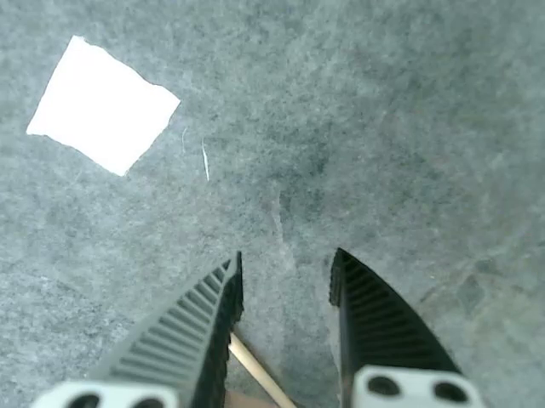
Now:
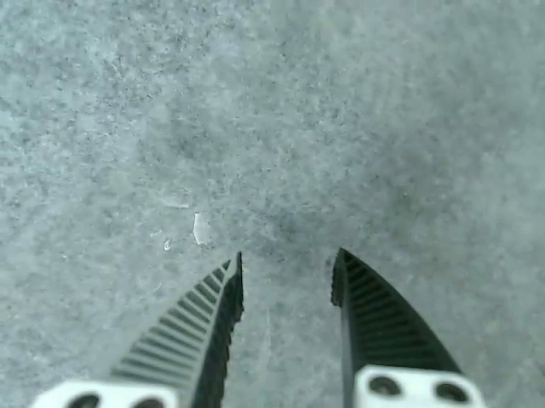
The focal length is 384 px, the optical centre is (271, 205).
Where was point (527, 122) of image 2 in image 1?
out of view
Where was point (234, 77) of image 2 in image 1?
out of view
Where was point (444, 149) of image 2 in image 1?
out of view
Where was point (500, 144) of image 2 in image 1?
out of view
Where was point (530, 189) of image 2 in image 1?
out of view
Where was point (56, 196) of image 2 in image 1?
out of view
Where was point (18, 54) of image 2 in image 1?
out of view
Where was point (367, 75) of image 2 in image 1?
out of view
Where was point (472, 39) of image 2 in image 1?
out of view
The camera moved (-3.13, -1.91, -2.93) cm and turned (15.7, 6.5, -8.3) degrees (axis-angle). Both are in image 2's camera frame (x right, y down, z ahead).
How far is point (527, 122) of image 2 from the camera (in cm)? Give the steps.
Same point in image 1: out of view, so can't triangulate
Depth by eye: about 15.1 cm
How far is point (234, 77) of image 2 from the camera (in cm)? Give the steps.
Same point in image 1: out of view, so can't triangulate
Depth by eye: about 13.9 cm
